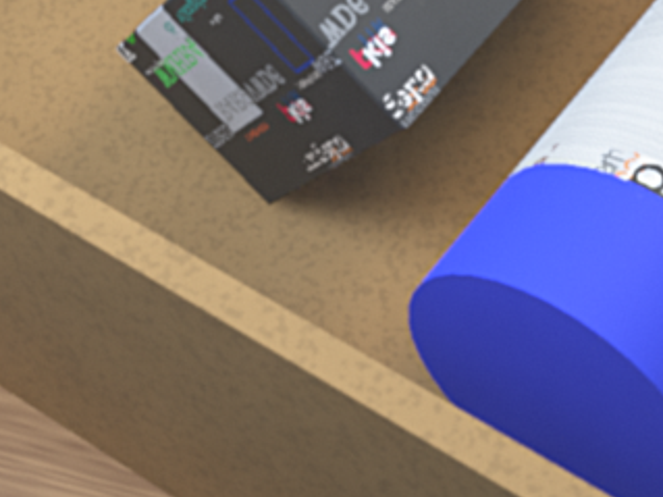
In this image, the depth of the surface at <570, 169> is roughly 0.457 m.
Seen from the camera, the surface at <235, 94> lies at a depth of 0.526 m.
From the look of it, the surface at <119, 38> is 0.609 m from the camera.
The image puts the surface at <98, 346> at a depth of 0.461 m.
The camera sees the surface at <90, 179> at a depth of 0.576 m.
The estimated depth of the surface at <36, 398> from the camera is 0.526 m.
